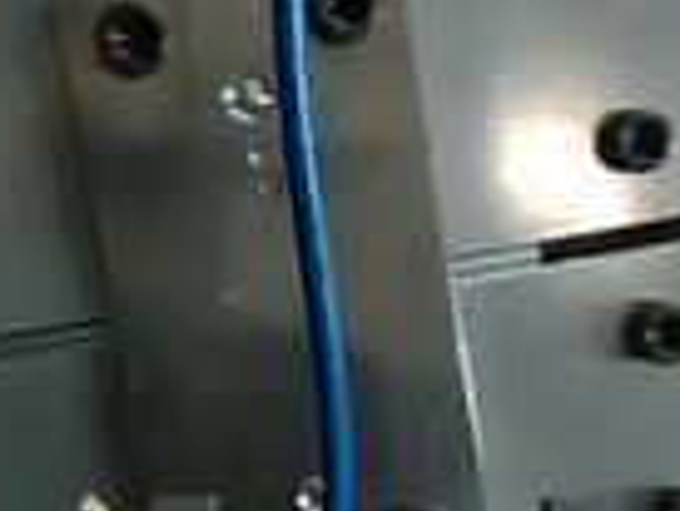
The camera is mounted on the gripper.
Prompt: From the camera, how far is the small metal plate located at column 255, row 255 in centimeters? Use a full sentence.
Response: The distance from the camera to the small metal plate located at column 255, row 255 comes out to 21.8 centimetres.

Prompt: Looking at this photo, what's the depth of the surface at column 67, row 101 in centimeters? Use a full sentence.
Response: From the viewpoint of this photo, the surface at column 67, row 101 is 21.7 centimetres away.

Prompt: Compute the depth of the surface at column 677, row 483 in camera coordinates. Measure in centimeters. Use a full sentence.
Response: In camera coordinates, the surface at column 677, row 483 has a depth of 23.5 centimetres.

Prompt: Give the depth of the surface at column 543, row 191 relative to the camera. Measure in centimeters. Use a full sentence.
Response: The surface at column 543, row 191 appears at a camera distance of 22.9 centimetres.

Prompt: Are the camera and the surface at column 603, row 305 more than 30 centimetres apart? Reply YES or NO.
Response: NO

Prompt: How much distance separates the camera from the surface at column 235, row 42 in centimeters? Use a full sentence.
Response: The camera sees the surface at column 235, row 42 at a depth of 21.7 centimetres.

